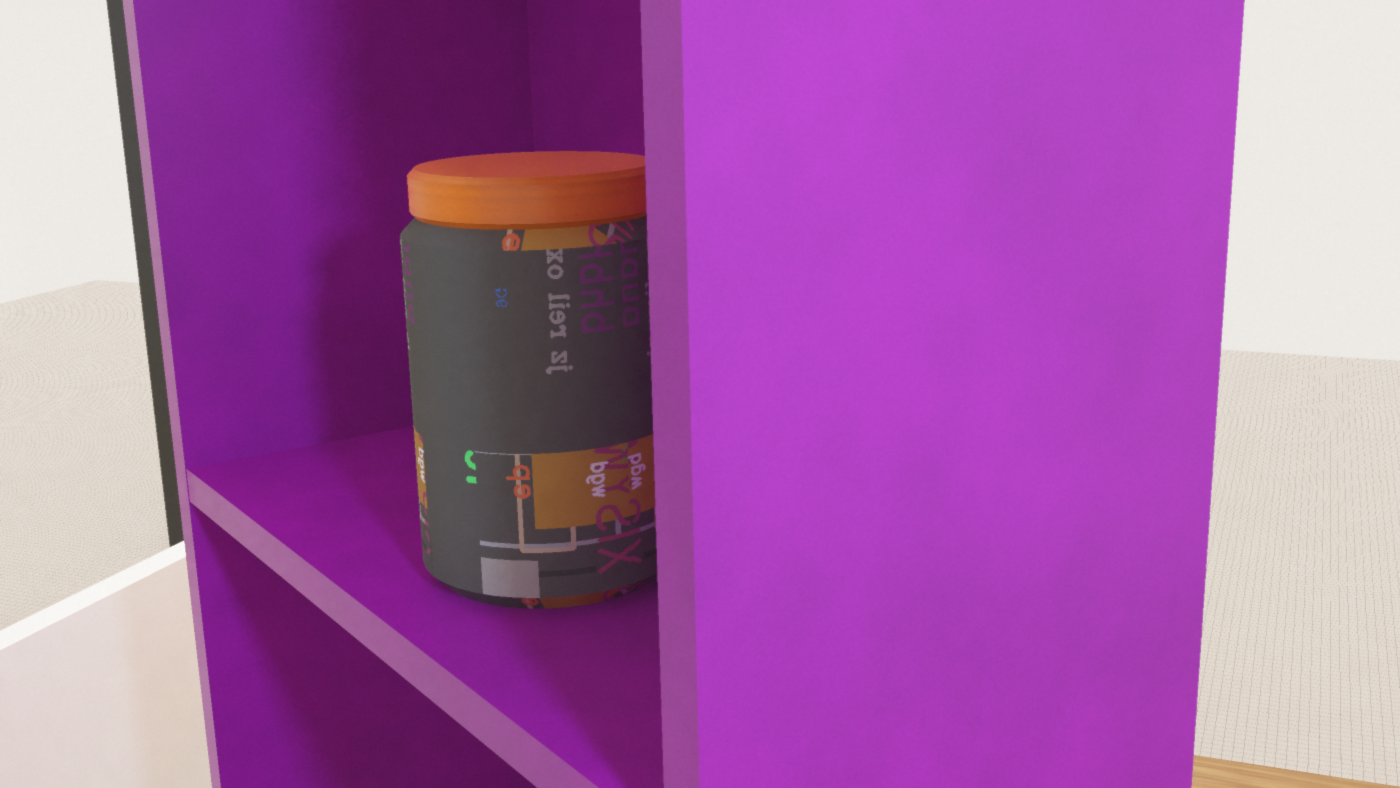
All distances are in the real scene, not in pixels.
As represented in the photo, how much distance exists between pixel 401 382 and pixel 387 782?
0.186 m

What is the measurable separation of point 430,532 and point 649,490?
0.230 ft

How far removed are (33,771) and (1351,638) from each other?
7.606 ft

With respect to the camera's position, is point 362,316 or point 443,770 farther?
point 443,770

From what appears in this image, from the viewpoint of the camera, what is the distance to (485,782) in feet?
2.391

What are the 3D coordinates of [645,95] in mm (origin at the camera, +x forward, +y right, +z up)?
(296, -11, 58)

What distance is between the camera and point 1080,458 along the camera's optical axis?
0.372m

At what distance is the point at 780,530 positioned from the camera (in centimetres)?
32.0

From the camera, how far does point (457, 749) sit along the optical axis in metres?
0.716

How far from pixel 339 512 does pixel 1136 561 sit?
11.63 inches

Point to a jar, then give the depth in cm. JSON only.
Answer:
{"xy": [532, 375], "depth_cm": 44.2}

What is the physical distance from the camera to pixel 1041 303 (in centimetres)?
35.3

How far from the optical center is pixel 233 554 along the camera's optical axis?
634 millimetres

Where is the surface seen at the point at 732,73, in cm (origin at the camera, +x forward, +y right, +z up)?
(29.1, 0.6, 6.1)

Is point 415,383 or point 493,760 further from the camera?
point 493,760

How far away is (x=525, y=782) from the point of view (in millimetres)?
742

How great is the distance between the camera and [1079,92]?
0.346m

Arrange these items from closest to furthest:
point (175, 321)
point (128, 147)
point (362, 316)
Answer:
1. point (175, 321)
2. point (362, 316)
3. point (128, 147)
